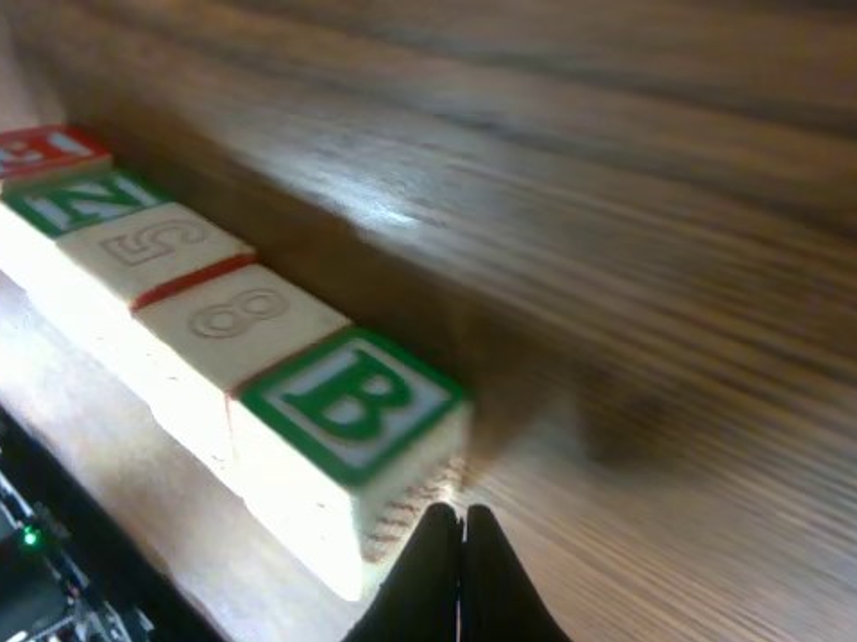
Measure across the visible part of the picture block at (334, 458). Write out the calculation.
True size ≈ 4.1 cm
Edges: (273, 531), (418, 359)
Size in the image = √((418 − 273)² + (531 − 359)²) = 225 px
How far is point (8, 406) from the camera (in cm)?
46.6
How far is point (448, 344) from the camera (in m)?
0.10
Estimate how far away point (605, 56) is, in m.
0.07
